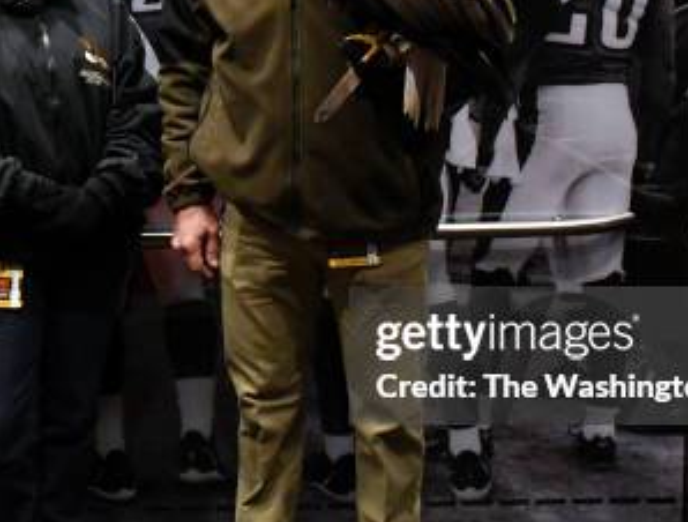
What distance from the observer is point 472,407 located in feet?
9.83

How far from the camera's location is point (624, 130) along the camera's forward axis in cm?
301

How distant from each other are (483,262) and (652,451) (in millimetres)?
627

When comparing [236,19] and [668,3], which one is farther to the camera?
[668,3]

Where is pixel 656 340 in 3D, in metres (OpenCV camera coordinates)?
(0.67, 0.17, 2.88)

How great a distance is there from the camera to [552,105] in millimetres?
2973

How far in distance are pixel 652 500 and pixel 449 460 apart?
0.49 metres

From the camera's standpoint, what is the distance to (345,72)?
226 cm

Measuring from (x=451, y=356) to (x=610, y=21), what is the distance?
2.83ft

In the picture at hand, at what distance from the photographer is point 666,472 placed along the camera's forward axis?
10.4 feet

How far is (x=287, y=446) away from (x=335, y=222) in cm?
50

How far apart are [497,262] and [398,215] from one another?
73cm

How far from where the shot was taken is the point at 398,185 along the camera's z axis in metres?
2.32

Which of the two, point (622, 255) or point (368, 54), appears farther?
point (622, 255)

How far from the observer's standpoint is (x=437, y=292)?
299 cm

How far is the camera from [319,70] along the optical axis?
7.42 ft

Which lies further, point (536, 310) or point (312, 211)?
point (536, 310)

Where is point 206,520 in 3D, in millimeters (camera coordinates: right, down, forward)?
(-328, 617, 3084)

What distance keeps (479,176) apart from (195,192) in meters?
0.81

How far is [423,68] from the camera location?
7.24 ft

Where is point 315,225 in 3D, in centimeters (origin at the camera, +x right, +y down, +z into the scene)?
(-5, -6, 231)
